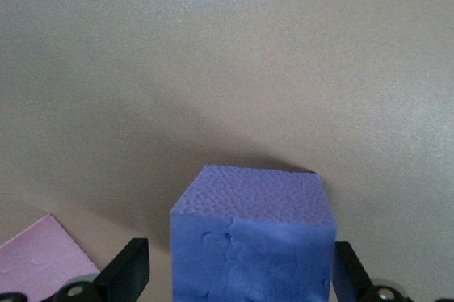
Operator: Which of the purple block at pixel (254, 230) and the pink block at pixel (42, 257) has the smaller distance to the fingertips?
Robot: The purple block
